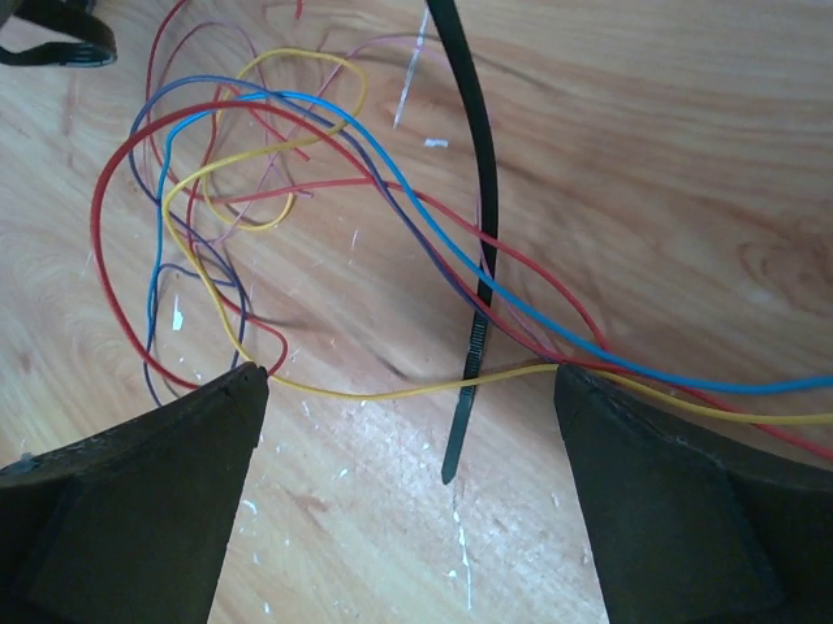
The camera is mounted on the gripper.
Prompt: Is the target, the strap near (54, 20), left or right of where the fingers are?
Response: left

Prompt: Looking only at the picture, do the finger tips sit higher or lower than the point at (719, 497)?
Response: higher

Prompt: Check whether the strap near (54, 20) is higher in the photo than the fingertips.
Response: yes

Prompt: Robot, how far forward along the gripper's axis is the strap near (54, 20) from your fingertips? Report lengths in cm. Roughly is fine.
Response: 8

